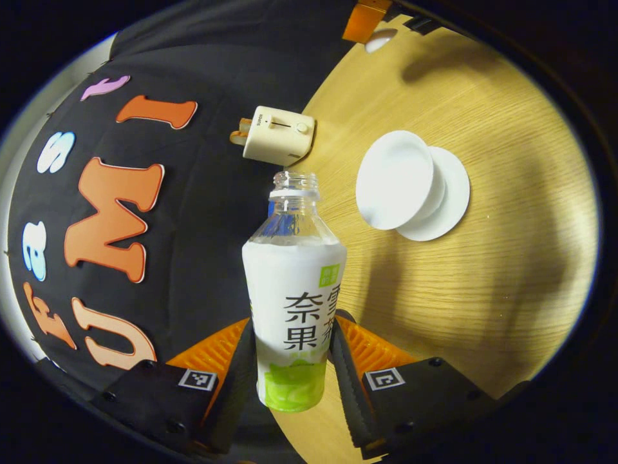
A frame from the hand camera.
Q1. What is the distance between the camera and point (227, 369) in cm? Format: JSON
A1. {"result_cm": 7.3}

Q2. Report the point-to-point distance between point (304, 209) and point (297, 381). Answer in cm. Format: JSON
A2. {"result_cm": 12.8}

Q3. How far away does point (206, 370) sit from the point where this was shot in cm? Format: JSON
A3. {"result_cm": 6.8}

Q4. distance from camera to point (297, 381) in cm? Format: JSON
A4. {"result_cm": 10.5}

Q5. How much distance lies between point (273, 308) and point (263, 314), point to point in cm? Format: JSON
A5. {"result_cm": 1.0}

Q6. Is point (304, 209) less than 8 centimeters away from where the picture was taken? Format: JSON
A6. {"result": false}

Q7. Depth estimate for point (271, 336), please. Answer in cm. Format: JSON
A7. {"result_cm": 10.5}

